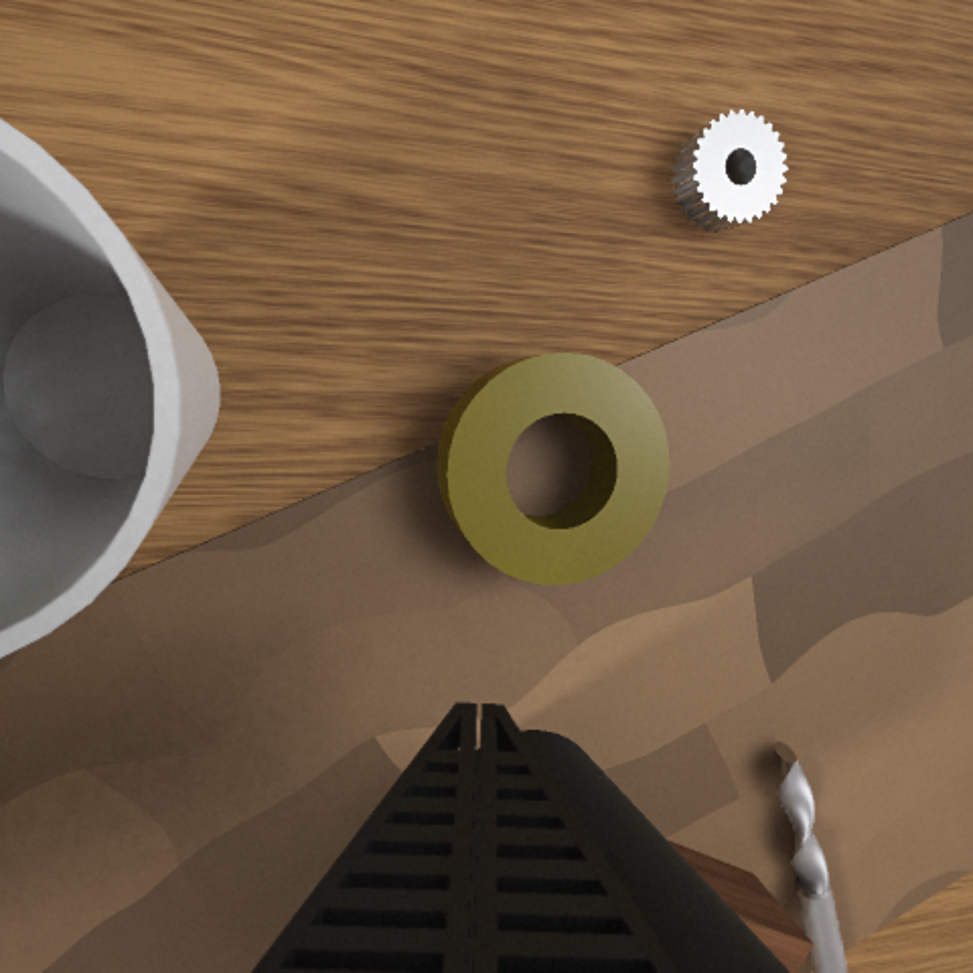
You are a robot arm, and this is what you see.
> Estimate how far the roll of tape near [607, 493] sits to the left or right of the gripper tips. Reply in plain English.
I'd say 0.035 m to the right.
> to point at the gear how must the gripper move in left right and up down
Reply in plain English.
Adjust 0.076 m to the right and 0.114 m up.
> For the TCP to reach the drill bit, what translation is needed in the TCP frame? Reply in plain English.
You'd move 0.117 m to the right, 0.115 m down and 0.051 m forward.
